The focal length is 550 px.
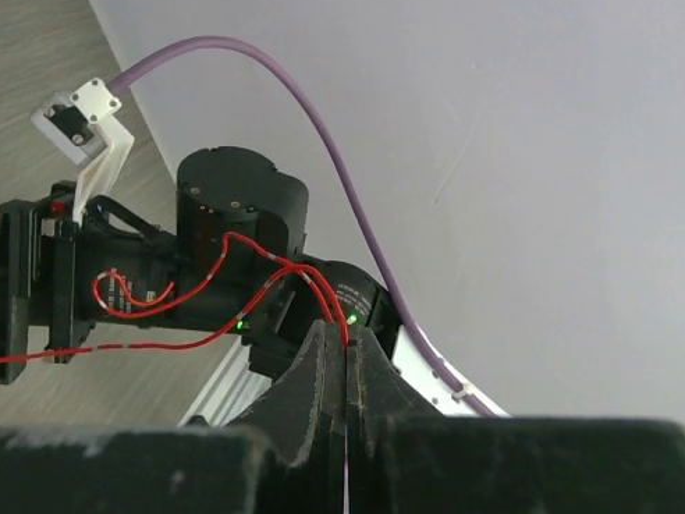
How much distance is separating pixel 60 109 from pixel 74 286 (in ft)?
0.319

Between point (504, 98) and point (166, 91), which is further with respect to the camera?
point (166, 91)

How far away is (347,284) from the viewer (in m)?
0.349

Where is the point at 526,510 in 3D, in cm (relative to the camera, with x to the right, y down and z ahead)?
(1.0, 1.4, 3.1)

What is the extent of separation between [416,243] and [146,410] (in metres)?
0.380

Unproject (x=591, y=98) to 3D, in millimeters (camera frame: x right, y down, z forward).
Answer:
(254, -162, 550)

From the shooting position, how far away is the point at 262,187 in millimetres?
292

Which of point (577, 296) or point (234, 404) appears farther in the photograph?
point (234, 404)

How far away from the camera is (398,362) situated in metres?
0.347

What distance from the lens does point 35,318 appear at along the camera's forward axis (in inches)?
12.40

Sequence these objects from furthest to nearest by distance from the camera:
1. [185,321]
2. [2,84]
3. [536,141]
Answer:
[536,141] → [2,84] → [185,321]

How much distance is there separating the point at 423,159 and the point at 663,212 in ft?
0.888

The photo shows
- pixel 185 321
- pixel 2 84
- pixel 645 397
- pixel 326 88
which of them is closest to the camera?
pixel 185 321

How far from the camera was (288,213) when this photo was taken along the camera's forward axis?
28.8cm

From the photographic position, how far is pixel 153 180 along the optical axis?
2.178ft

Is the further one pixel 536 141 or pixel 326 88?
pixel 326 88

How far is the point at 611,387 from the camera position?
2.424 feet

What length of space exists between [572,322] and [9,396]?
631 millimetres

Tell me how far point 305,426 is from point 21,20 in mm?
590

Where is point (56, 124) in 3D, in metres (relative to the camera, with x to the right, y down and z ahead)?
(-0.156, -0.072, 0.300)

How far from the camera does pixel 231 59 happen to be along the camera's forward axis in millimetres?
640

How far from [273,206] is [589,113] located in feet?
1.372

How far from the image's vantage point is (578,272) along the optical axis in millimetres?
660
